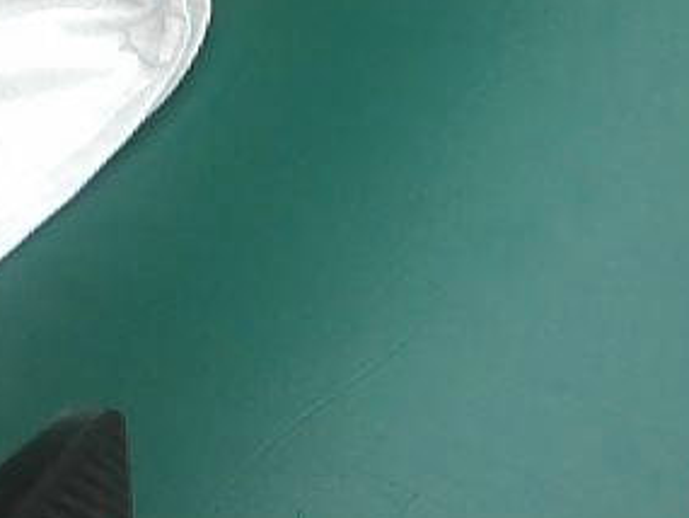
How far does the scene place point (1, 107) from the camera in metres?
0.439

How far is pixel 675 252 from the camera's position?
1.335ft

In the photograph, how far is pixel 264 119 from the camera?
0.435 metres

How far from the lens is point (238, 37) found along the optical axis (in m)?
0.449

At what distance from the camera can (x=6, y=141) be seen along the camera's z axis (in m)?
0.433

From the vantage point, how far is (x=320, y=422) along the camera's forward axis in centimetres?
39.0

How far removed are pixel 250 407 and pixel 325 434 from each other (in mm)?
26

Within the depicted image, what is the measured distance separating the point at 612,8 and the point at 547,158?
70 mm

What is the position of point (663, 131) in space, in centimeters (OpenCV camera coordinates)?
(11.5, -4.6, 42.5)

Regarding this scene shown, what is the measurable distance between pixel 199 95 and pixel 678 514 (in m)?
0.220

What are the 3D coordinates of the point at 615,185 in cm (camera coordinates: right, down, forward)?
(9.6, -2.6, 41.8)

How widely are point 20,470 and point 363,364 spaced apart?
29.3 centimetres

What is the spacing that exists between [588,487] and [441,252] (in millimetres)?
92

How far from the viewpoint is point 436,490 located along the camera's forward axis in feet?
1.247

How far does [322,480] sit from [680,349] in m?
0.125

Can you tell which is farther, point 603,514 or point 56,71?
point 56,71

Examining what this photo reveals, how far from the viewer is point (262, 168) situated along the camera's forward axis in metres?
0.427

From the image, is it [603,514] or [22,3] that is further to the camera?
[22,3]

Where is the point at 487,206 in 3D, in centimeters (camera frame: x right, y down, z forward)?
(5.0, -1.8, 41.7)

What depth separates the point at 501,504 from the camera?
0.377m
